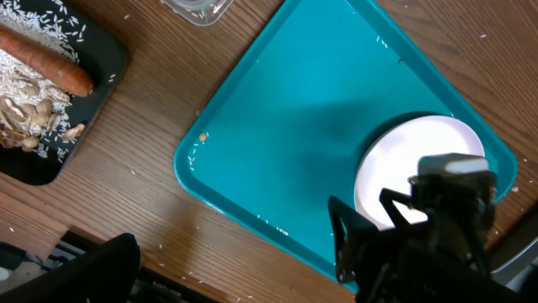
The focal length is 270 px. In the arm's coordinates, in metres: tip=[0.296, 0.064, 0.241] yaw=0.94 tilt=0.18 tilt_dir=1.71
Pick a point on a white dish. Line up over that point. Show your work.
White dish: at (432, 135)
Where the gripper would land: (243, 114)
Offset right in the picture ≈ 0.251 m
Offset up in the picture ≈ -0.031 m
Picture right, in the arm's axes = (cos(yaw), sin(yaw)) = (cos(0.94), sin(0.94)) = (0.590, 0.808)
Picture up, in the arm's axes = (-sin(yaw), cos(yaw)) = (-0.808, 0.590)
Move = offset right × picture right + offset up × picture up = 0.251 × (0.590, 0.808) + (-0.031) × (-0.808, 0.590) = (0.173, 0.185) m
Goal = tip + move = (0.296, 0.064) + (0.173, 0.185) = (0.469, 0.249) m
Length of the move = √(0.173² + 0.185²) = 0.253 m
Lined up already (within 0.02 m)? 0.253 ≥ 0.02, so no
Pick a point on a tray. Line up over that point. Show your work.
Tray: at (333, 79)
Where the gripper would land: (243, 114)
Offset right in the picture ≈ 0.108 m
Offset up in the picture ≈ 0.040 m
Picture right, in the arm's axes = (cos(yaw), sin(yaw)) = (cos(0.94), sin(0.94)) = (0.590, 0.808)
Picture up, in the arm's axes = (-sin(yaw), cos(yaw)) = (-0.808, 0.590)
Move = offset right × picture right + offset up × picture up = 0.108 × (0.590, 0.808) + 0.040 × (-0.808, 0.590) = (0.031, 0.111) m
Goal = tip + move = (0.296, 0.064) + (0.031, 0.111) = (0.327, 0.175) m
Length of the move = √(0.031² + 0.111²) = 0.115 m
Lined up already (within 0.02 m)? 0.115 ≥ 0.02, so no
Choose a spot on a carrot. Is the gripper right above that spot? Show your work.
Carrot: at (59, 70)
Where the gripper would land: (243, 114)
Offset right in the picture ≈ -0.176 m
Offset up in the picture ≈ 0.051 m
Picture right, in the arm's axes = (cos(yaw), sin(yaw)) = (cos(0.94), sin(0.94)) = (0.590, 0.808)
Picture up, in the arm's axes = (-sin(yaw), cos(yaw)) = (-0.808, 0.590)
Move = offset right × picture right + offset up × picture up = -0.176 × (0.590, 0.808) + 0.051 × (-0.808, 0.590) = (-0.145, -0.112) m
Goal = tip + move = (0.296, 0.064) + (-0.145, -0.112) = (0.151, -0.048) m
Length of the move = √((-0.145)² + (-0.112)²) = 0.183 m
Lined up (within 0.02 m)? 0.183 ≥ 0.02, so no
